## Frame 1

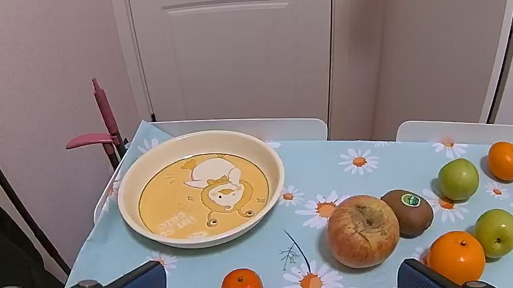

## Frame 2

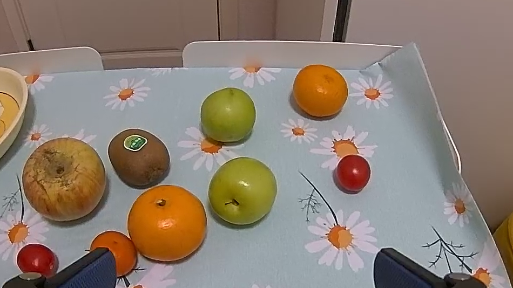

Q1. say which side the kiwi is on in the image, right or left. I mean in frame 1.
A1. right

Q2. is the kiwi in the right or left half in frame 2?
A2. left

